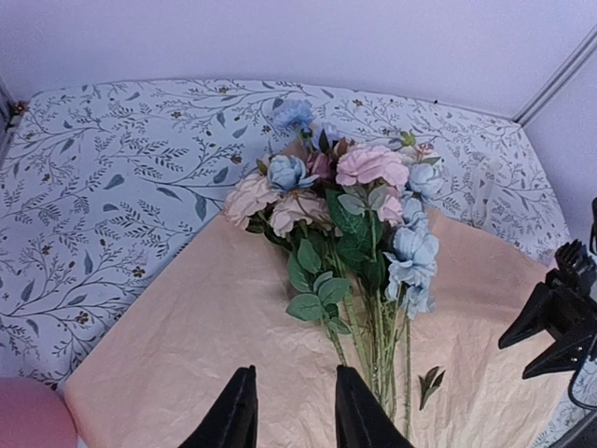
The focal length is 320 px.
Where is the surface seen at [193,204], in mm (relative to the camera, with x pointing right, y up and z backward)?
(-130, 19, -392)

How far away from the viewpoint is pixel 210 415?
0.07 metres

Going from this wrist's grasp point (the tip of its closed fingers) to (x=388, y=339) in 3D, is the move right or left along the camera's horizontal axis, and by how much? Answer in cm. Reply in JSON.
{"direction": "right", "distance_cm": 10.1}

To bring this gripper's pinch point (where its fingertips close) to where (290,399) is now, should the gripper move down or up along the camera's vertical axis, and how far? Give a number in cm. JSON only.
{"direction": "down", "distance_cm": 14.1}

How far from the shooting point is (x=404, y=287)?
0.34 m

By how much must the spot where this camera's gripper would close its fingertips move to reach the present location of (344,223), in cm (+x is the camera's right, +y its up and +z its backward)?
(4.9, 4.8, -22.6)

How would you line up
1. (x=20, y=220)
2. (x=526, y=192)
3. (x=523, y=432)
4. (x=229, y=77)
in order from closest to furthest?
(x=523, y=432) → (x=20, y=220) → (x=229, y=77) → (x=526, y=192)

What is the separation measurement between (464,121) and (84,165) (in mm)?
710

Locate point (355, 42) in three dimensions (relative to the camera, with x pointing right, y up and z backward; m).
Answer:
(0.102, 0.300, -0.475)

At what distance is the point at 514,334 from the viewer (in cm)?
26.0

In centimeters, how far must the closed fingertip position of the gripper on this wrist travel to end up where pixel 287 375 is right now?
25.6

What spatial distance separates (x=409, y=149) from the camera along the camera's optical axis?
0.46m

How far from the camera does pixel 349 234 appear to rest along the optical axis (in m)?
0.32

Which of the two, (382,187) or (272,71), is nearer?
(382,187)

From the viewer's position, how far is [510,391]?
29.5 cm

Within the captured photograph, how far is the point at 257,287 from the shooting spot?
36.0 centimetres

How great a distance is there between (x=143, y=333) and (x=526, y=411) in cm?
46.3

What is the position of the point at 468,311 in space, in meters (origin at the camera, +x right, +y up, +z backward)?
(0.236, -0.125, -0.378)

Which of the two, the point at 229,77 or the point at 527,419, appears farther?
the point at 229,77

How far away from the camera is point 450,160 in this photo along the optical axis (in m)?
0.53

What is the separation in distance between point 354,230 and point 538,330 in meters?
0.24

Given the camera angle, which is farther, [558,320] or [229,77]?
[229,77]

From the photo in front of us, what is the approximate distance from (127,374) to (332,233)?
0.907 feet

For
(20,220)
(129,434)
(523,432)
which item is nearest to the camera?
(129,434)

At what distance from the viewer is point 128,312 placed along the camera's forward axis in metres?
0.30

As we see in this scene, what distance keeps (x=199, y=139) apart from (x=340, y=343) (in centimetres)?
33.6

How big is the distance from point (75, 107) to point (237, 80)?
28.5 cm
